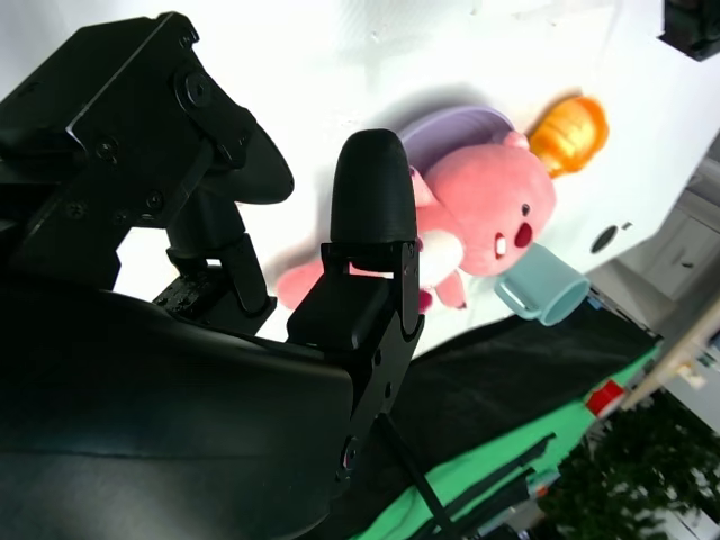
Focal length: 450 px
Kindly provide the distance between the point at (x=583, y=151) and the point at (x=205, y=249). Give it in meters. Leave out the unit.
0.429
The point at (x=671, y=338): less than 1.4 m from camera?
No.
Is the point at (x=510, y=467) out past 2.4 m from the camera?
No.
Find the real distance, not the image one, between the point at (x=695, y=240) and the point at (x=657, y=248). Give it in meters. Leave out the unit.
0.160
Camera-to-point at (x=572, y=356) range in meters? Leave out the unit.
1.028
